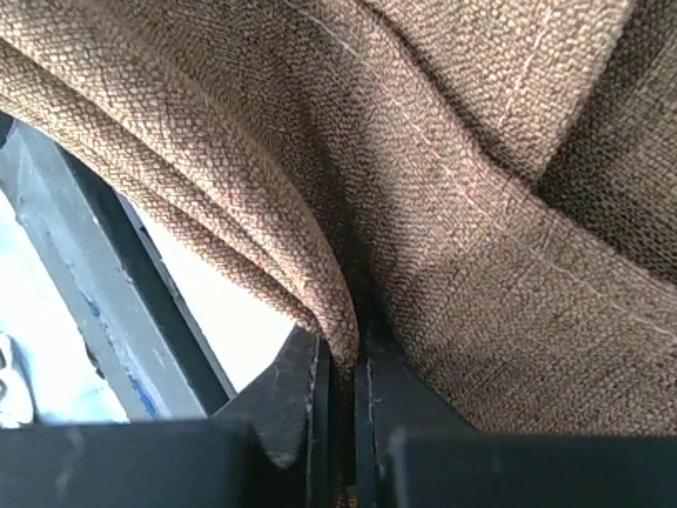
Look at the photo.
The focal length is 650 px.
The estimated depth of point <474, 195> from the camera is 9.5 cm.
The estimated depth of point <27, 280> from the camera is 41.6 cm.
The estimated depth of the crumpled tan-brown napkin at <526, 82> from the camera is 8.4 cm.
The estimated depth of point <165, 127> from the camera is 9.8 cm.
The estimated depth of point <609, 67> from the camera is 8.1 cm.
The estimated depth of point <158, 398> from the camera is 30.9 cm.
